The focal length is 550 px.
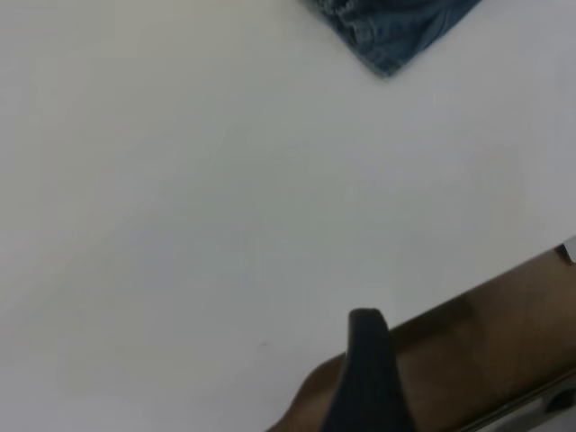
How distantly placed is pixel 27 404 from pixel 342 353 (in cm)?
24.9

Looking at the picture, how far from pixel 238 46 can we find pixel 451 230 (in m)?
0.266

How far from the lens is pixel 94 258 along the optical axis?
18.50 inches

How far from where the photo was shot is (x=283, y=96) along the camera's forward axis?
51.3 cm

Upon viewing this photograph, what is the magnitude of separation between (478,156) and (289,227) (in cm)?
17.6

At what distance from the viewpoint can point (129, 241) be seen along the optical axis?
1.552 feet

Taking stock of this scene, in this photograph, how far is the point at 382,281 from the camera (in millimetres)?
449

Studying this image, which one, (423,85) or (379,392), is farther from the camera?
(423,85)

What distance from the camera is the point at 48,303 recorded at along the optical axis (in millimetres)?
459

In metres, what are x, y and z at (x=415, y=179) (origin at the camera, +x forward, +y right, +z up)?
(0.478, 0.106, 0.037)

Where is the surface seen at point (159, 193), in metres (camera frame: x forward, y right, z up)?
(0.486, -0.118, 0.025)

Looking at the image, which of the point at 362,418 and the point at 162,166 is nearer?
the point at 362,418

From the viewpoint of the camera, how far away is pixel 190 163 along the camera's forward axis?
494 mm

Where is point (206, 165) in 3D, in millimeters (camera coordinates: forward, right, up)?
(493, -78, 51)

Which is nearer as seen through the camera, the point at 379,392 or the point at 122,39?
the point at 379,392

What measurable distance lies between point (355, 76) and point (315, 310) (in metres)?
0.223

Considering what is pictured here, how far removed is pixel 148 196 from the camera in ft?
1.594

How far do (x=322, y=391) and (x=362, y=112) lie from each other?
0.246 m

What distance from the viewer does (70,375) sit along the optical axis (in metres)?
0.439

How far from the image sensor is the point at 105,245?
0.473m

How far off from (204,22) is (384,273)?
11.90 inches
